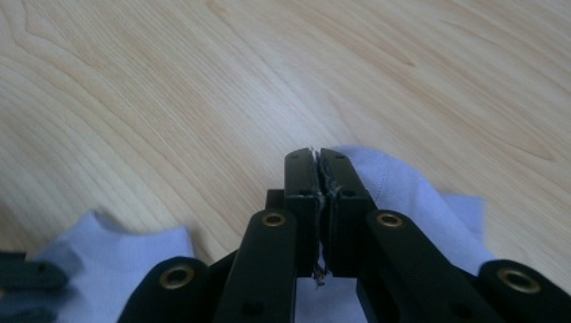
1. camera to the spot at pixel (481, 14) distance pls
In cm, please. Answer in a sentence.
By my estimate, the spot at pixel (481, 14) is 21.1cm from the camera.
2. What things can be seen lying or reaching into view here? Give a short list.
Black gripper fingers, light blue fabric pieces
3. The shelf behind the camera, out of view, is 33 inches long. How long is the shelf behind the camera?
The shelf behind the camera is 33 inches long.
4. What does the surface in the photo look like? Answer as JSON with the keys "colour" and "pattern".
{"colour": "light beige", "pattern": "wood grain"}
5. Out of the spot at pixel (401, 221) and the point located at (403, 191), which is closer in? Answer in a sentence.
When the spot at pixel (401, 221) and the point located at (403, 191) are compared by distance to the camera, the closer is the spot at pixel (401, 221).
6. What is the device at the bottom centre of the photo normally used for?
It is normally used for gripping and picking things up.
